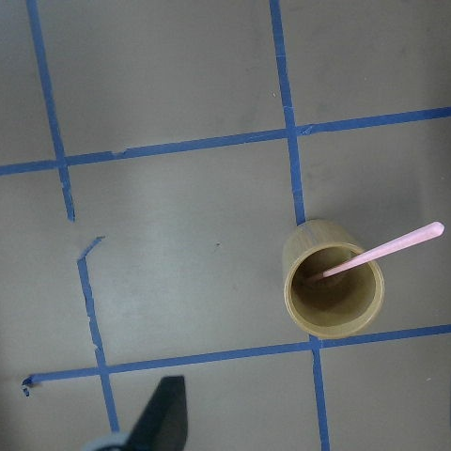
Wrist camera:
How much left-right adjustment before the fingers are lined up with the bamboo cup located at x=333, y=291 in centimeters? Answer in JSON. Count right as positive. Answer: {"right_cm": 3.8}
The bamboo cup located at x=333, y=291: still ahead of the fingertips after they advance 10 centimeters in the direction they face? Answer in JSON. Answer: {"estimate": true}
